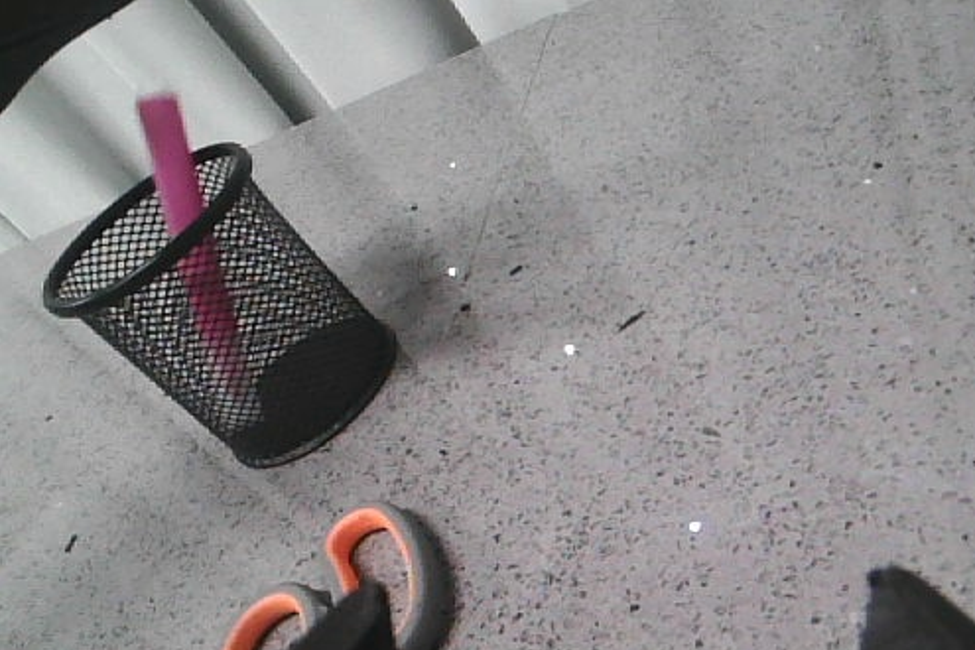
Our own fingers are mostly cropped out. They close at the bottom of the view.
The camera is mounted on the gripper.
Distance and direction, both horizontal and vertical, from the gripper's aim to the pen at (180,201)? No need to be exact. Left: 16 centimetres and up: 1 centimetre
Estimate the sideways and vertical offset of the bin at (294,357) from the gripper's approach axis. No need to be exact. Left: 13 centimetres and down: 5 centimetres
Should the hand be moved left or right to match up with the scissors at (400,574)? Left
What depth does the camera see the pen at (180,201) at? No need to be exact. 35 centimetres
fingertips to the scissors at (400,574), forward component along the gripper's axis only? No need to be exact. 17 centimetres
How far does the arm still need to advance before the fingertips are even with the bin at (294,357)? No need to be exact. 26 centimetres
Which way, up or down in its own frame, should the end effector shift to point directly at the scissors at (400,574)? Down
